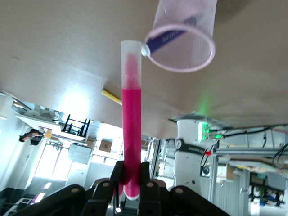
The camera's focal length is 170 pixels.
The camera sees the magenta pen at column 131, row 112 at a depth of 132mm.
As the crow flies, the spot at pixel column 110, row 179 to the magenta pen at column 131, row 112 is 51mm.
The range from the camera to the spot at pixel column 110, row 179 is 124mm.
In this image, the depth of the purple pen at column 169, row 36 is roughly 212mm.
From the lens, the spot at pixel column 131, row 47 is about 121mm away.
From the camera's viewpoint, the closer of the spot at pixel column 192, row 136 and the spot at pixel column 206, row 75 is the spot at pixel column 206, row 75.
